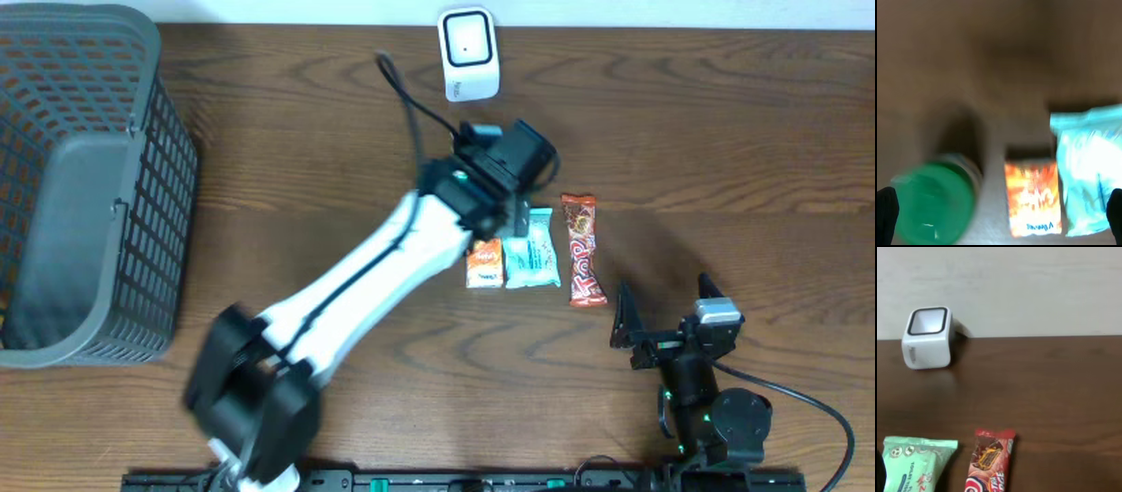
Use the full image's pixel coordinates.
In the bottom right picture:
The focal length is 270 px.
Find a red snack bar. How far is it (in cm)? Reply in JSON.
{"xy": [986, 478], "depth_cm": 26.6}
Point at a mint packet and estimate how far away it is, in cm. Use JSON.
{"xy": [912, 478], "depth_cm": 26.3}
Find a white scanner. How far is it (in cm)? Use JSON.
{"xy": [927, 336], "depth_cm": 47.9}
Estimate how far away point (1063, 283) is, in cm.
52.7
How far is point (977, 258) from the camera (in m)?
0.53
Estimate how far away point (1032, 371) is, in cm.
47.0
